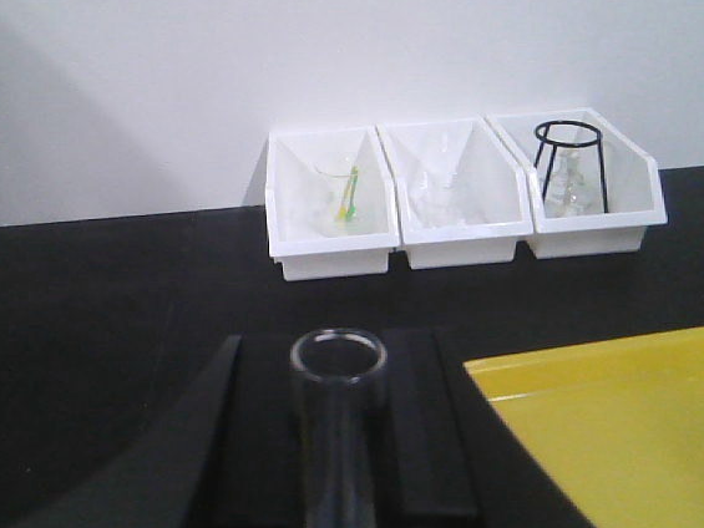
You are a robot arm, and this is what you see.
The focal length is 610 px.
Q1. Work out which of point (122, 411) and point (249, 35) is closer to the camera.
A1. Point (122, 411) is nearer.

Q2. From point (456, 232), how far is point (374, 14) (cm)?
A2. approx 31.5 cm

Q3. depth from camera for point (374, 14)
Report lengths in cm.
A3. I'd say 79.7 cm.

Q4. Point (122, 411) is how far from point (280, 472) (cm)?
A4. I get 57.8 cm.

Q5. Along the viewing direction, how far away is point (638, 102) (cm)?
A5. 90.5 cm.

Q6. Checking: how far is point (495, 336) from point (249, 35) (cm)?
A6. Best guess: 49.3 cm.

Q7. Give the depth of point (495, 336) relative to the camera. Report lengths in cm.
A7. 67.0 cm from the camera.

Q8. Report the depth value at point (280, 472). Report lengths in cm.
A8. It's roughly 8.1 cm from the lens.

